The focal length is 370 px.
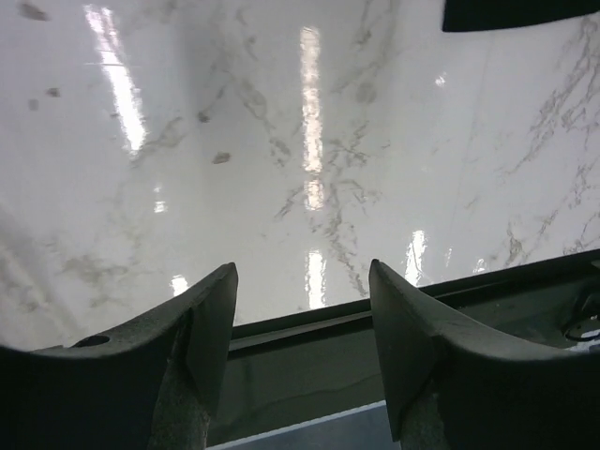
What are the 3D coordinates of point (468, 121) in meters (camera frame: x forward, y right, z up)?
(0.244, 0.109, 0.070)

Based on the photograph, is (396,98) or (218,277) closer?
(218,277)

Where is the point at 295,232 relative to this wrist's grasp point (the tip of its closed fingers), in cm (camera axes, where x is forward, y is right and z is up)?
(10.6, -0.5, 1.4)

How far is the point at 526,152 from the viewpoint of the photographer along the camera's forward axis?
0.887 feet

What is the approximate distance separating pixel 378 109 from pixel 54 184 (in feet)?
0.62

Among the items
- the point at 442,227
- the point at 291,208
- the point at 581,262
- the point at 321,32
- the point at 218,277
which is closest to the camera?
the point at 218,277

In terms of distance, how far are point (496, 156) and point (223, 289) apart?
23.0 centimetres

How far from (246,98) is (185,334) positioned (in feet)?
0.49

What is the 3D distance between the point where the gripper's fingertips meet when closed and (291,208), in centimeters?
10.0

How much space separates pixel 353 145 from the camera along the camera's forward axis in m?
0.23

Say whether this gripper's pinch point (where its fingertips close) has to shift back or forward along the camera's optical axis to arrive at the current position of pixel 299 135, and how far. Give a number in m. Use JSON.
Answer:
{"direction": "forward", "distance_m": 0.070}

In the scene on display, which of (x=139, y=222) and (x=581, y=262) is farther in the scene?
(x=581, y=262)

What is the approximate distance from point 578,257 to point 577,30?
0.23m

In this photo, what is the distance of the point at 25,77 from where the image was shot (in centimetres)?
17.0

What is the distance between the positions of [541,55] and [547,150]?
7.4 centimetres

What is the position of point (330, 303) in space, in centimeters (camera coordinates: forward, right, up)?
(30.1, 2.1, -6.3)

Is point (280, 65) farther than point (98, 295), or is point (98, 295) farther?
point (98, 295)

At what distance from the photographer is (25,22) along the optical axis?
0.527 feet

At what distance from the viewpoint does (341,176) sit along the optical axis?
241 mm

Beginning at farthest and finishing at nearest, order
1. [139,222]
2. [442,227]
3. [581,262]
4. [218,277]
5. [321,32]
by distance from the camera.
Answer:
[581,262]
[442,227]
[139,222]
[321,32]
[218,277]

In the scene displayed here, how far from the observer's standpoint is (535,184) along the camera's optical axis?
290mm

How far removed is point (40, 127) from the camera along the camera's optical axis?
0.600 ft

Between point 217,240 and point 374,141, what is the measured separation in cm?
12.1

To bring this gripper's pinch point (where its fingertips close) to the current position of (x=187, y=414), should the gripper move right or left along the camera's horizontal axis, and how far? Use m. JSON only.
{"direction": "left", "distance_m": 0.027}

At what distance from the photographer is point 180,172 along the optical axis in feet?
0.70

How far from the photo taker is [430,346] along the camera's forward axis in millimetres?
76

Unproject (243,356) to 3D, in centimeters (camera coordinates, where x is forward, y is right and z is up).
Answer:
(30.7, -5.2, -10.9)
